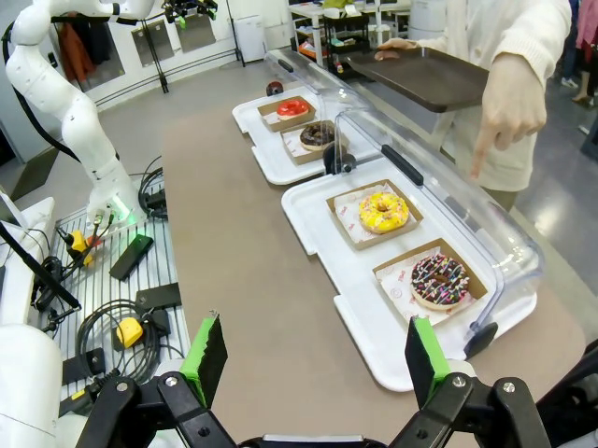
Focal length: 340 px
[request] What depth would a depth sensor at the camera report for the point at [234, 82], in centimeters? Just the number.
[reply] 343.4
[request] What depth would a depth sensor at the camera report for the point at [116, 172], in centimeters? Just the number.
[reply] 90.9
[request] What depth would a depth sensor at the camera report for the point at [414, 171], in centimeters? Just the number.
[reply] 42.8
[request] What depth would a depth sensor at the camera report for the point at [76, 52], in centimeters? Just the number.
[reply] 289.5
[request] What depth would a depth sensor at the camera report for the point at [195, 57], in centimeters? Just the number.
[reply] 381.5
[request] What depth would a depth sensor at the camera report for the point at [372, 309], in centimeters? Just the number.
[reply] 52.0
